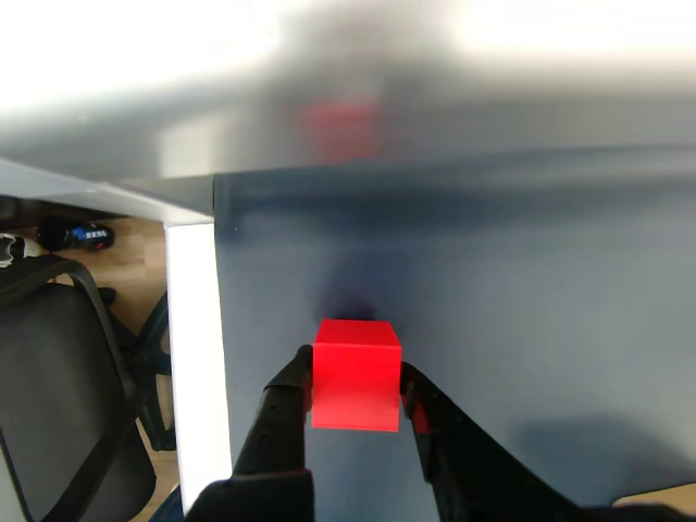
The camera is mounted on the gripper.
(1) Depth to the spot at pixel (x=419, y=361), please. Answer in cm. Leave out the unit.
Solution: 16.9
